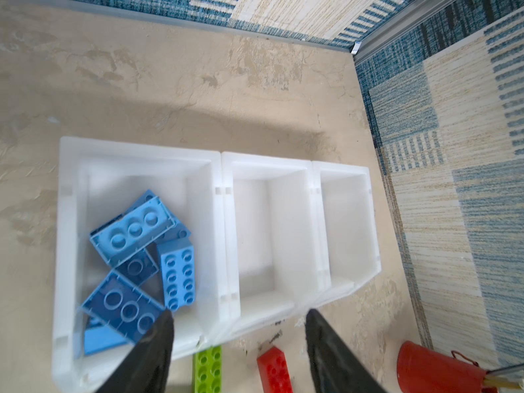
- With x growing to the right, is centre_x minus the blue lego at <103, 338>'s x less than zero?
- No
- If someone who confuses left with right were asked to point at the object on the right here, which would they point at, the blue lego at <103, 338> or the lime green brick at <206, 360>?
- The blue lego
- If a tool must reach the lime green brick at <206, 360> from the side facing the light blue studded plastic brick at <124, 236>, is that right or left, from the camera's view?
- Left
